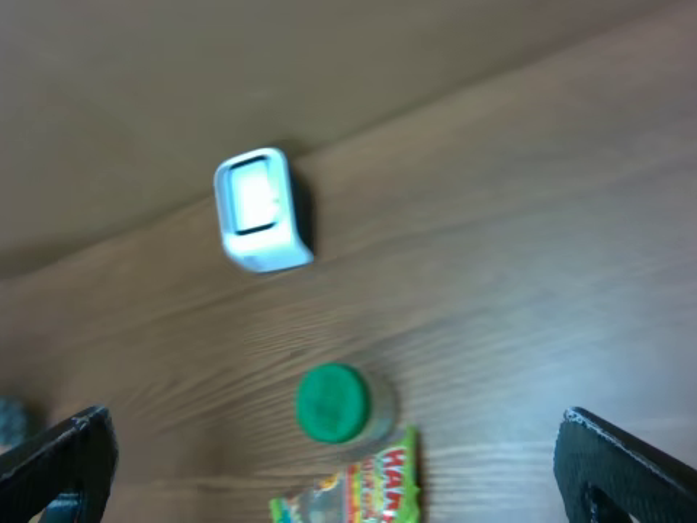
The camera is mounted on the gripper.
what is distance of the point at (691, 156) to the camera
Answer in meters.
0.413
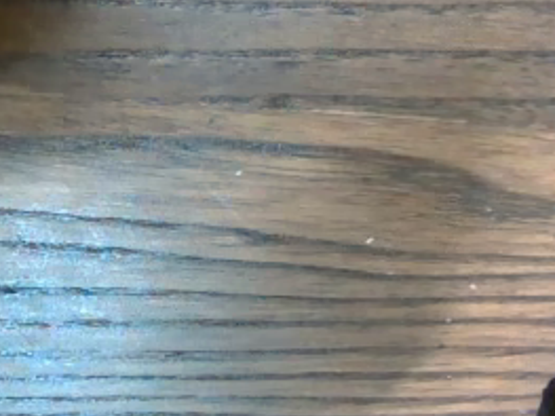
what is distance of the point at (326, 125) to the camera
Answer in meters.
0.095
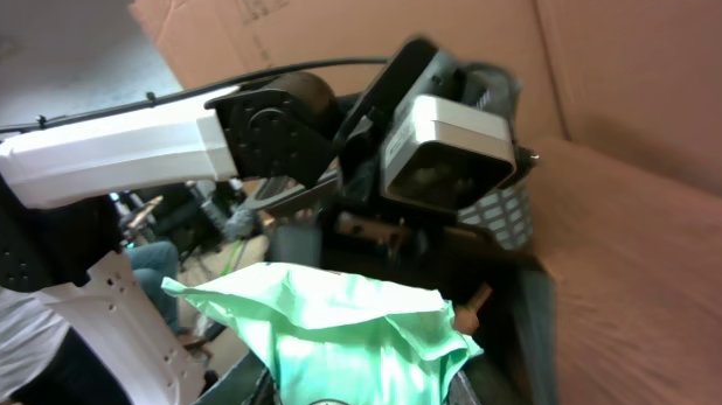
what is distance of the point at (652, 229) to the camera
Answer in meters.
0.554
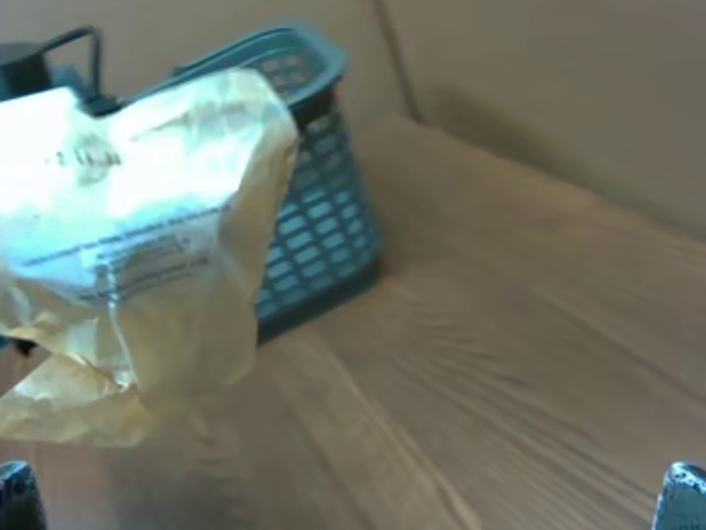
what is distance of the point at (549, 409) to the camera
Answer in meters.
0.602
